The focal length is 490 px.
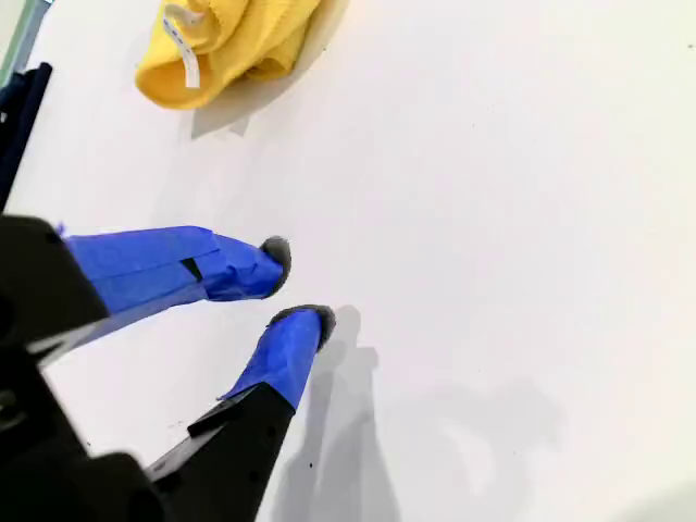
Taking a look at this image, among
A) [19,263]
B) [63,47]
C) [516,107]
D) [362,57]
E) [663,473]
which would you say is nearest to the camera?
[19,263]

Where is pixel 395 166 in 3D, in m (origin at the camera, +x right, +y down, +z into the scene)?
(0.015, -0.033, 0.173)

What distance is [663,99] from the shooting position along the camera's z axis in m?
0.12

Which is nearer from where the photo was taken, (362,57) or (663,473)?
(663,473)

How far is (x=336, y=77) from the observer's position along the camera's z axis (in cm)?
21.1

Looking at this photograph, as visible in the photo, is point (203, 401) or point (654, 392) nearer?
point (654, 392)

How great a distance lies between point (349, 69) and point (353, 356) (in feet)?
0.39

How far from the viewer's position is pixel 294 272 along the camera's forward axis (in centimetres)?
19.6

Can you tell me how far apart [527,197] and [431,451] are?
2.95 inches

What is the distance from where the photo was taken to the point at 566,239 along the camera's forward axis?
0.12 metres

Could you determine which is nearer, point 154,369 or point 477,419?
point 477,419

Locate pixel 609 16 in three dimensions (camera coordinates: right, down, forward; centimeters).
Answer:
(6.8, -6.5, 13.1)

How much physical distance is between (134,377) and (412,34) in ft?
0.72

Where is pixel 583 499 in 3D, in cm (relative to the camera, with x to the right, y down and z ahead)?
(5.1, 5.3, 10.8)

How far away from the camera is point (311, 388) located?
0.17 meters

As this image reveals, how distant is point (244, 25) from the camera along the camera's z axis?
229 mm

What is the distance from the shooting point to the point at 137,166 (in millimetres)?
348

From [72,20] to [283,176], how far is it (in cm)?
61.5

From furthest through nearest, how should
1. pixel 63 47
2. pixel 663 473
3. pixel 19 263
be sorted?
1. pixel 63 47
2. pixel 663 473
3. pixel 19 263

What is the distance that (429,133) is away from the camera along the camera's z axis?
0.17 m

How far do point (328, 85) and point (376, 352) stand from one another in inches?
4.74

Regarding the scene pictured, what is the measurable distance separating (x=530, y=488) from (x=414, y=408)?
0.04 m

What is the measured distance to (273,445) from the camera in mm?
94
